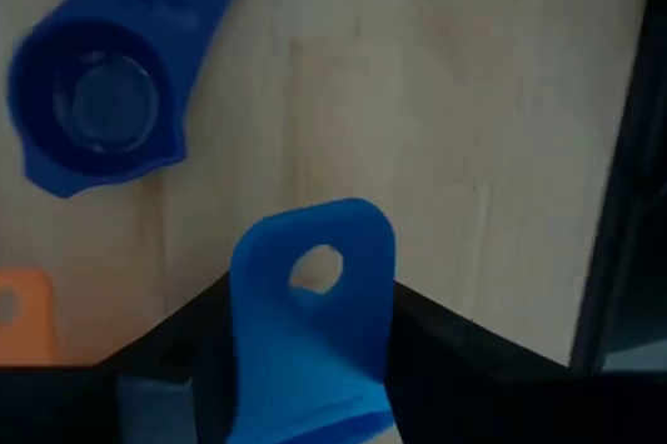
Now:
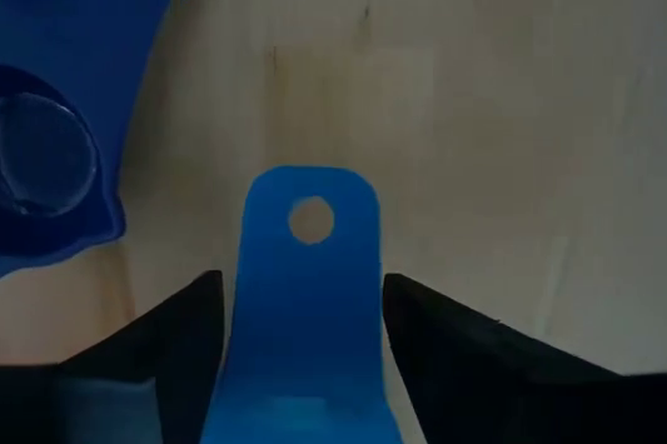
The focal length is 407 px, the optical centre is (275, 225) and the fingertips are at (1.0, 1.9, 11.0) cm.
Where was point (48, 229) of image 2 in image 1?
[116, 159]
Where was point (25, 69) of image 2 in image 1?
[135, 30]
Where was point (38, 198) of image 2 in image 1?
[105, 137]
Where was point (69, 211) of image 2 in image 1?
[134, 149]
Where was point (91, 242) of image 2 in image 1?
[161, 163]
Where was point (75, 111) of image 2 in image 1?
[158, 70]
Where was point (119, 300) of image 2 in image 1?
[152, 234]
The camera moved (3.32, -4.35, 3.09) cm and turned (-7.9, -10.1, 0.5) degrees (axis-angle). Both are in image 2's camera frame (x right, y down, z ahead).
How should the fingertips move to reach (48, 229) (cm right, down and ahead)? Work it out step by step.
Match in image 1: (116, 159)
Lens distortion: small
Without the rotation = (116, 159) rotated by (7.9, 10.1, -0.5) degrees = (190, 106)
Parallax in x = 190 - 48 = 142 px
Pixels from centre = 190 - 275 = -85 px
Depth = (focal length · move right - pixels from centre · move ahead) / parallax = (407 · 3.32 - (-85) · 3.09) / 142 = (1351.24 - (-262.65)) / 142 = 1613.89 / 142 = 11.4 cm
Right of the camera = (x - centre x) · depth / focal length = (48 - 275) · 11.4 / 407 = -6.4 cm
Down from the camera = (y - centre y) · depth / focal length = (229 - 225) · 11.4 / 407 = 0.1 cm
From the fingertips = (right, down, depth) - fingertips = (-6.4, 0.1, 11.4) - (1.0, 1.9, 11.0) = (-7.4, -1.8, 0.4) cm
Between the fingers? no
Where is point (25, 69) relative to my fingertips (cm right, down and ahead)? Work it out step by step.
Match in image 1: (135, 30)
Lens distortion: small
Without the rotation = (135, 30) rotated by (7.9, 10.1, -0.5) degrees = (202, -32)
Parallax in x = 202 - 25 = 177 px
Pixels from centre = 202 - 275 = -73 px
Depth = (focal length · move right - pixels from centre · move ahead) / parallax = (407 · 3.32 - (-73) · 3.09) / 177 = (1351.24 - (-225.57)) / 177 = 1576.81 / 177 = 8.9 cm
Right of the camera = (x - centre x) · depth / focal length = (25 - 275) · 8.9 / 407 = -5.5 cm
Down from the camera = (y - centre y) · depth / focal length = (69 - 225) · 8.9 / 407 = -3.4 cm
From the fingertips = (right, down, depth) - fingertips = (-5.5, -3.4, 8.9) - (1.0, 1.9, 11.0) = (-6.5, -5.3, -2.1) cm
Between the fingers? no
